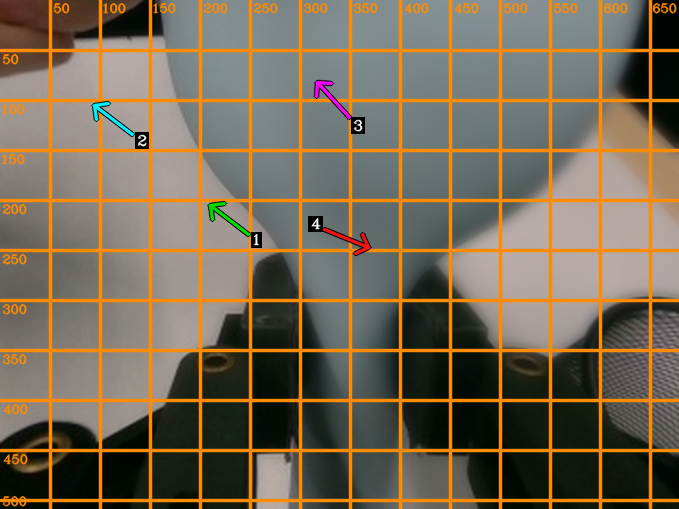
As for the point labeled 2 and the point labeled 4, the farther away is the point labeled 2.
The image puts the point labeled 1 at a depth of 300 millimetres.
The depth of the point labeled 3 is 69 millimetres.
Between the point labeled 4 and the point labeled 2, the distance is 332 millimetres.
